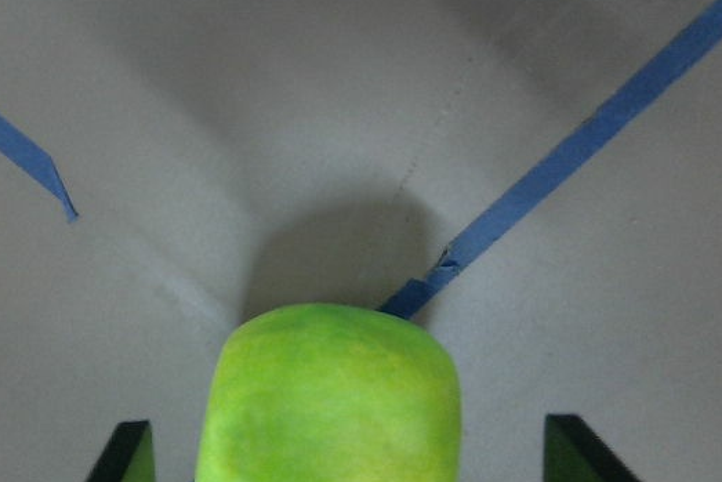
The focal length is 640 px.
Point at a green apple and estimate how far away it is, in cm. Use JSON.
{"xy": [332, 431], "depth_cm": 15.6}
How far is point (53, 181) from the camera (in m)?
0.21
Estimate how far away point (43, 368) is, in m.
0.23
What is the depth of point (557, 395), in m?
0.22
